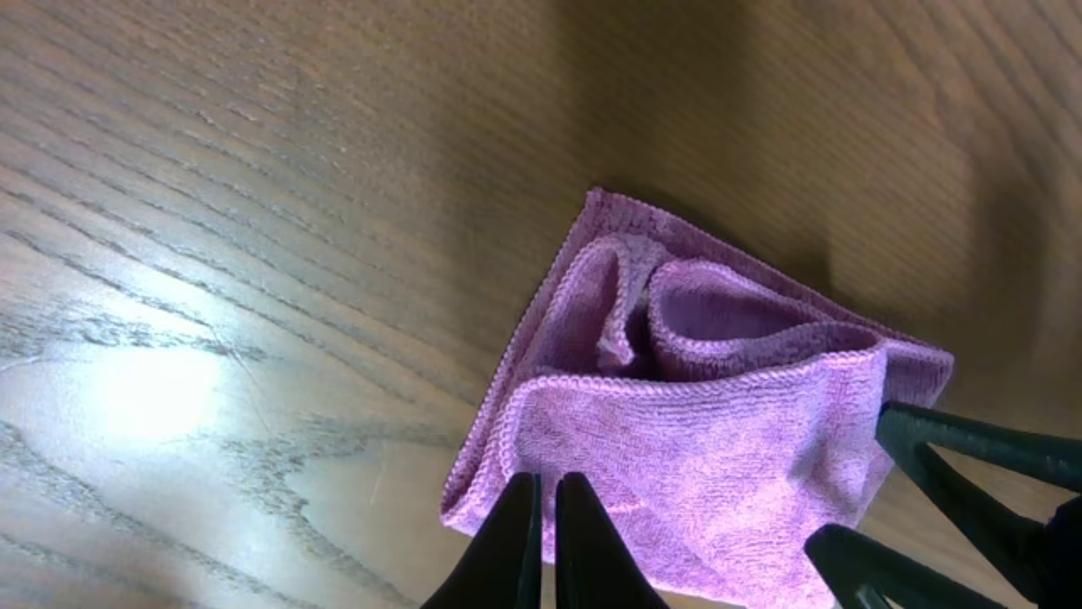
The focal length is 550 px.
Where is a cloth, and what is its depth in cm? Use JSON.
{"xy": [694, 383], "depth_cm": 16.5}
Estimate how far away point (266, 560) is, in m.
0.178
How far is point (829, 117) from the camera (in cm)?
20.4
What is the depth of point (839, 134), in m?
0.206
